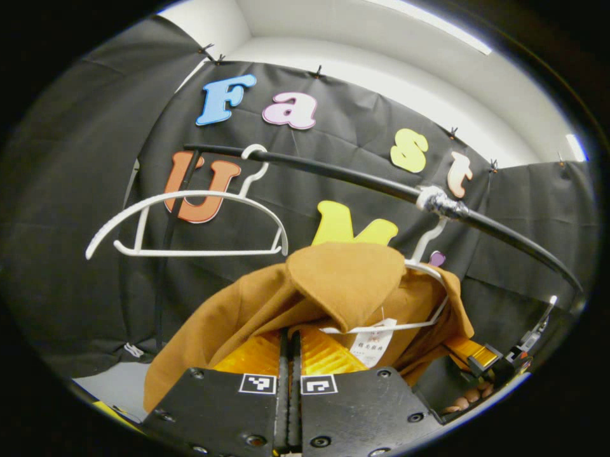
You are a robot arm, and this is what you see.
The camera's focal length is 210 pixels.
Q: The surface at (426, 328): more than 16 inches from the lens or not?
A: no
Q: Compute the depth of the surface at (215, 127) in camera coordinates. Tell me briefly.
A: About 26.8 inches from the camera.
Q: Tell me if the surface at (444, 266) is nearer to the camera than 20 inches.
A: no
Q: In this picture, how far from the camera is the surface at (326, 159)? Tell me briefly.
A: Roughly 28.0 inches.
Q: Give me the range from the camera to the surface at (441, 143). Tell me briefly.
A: That's 27.4 inches.
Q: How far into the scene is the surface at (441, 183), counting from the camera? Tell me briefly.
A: I'd estimate 27.3 inches.
